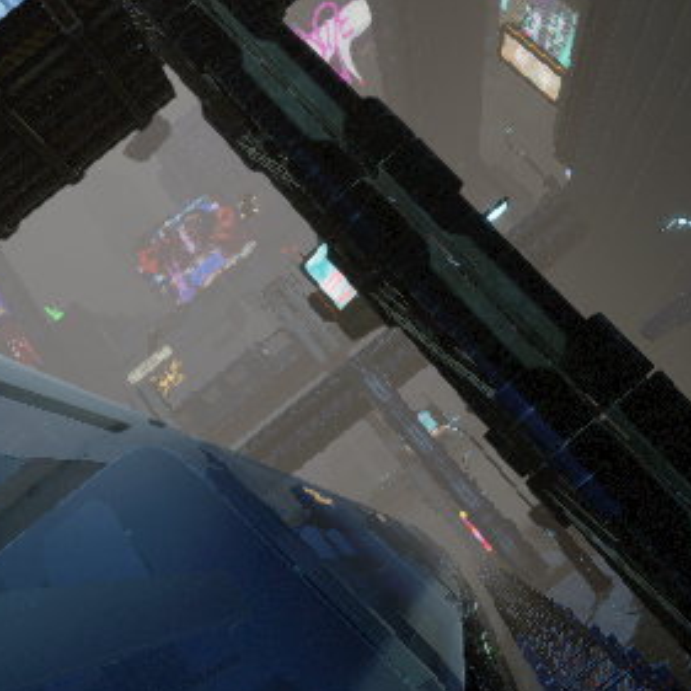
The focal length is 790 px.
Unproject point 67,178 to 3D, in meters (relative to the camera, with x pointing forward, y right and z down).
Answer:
(10.88, -4.09, -2.46)

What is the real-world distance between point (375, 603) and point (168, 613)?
10.5 m

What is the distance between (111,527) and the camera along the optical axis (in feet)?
12.9

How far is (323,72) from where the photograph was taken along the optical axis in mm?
7992

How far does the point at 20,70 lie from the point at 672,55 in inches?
842

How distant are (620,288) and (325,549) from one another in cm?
3535

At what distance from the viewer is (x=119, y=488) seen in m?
5.24

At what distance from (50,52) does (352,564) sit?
7.01 meters

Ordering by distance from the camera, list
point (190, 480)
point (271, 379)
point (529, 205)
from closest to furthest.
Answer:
point (190, 480), point (529, 205), point (271, 379)

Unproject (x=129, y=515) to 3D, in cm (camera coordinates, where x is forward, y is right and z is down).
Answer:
(520, -146, 111)

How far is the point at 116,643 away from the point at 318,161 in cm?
604

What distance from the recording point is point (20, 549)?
5230 millimetres

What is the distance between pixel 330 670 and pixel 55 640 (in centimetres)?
310

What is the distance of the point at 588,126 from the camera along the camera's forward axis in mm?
31869

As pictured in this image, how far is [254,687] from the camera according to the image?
487 centimetres

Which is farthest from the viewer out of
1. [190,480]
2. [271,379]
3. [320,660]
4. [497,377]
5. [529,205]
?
[271,379]

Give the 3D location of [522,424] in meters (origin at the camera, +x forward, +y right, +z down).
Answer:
(7.02, 1.44, 0.62)

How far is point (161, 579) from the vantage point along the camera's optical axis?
3023mm

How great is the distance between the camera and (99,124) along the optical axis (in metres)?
10.5

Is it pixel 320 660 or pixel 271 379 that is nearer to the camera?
pixel 320 660

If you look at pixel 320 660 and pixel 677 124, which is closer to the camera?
pixel 320 660

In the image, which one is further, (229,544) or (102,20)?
(102,20)

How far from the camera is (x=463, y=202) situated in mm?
7507
